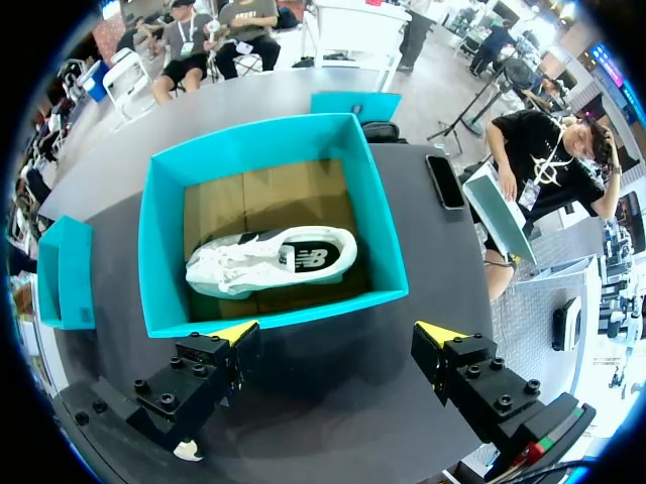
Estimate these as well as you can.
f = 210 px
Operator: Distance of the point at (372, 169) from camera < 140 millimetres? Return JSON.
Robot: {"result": false}
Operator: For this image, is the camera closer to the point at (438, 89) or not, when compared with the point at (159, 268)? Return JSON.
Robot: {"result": false}
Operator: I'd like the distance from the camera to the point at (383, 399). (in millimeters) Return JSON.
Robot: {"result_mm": 350}
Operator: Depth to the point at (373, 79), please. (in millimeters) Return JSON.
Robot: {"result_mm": 665}
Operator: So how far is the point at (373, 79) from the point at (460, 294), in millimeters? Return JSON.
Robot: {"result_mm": 852}
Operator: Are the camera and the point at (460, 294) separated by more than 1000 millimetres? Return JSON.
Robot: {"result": false}
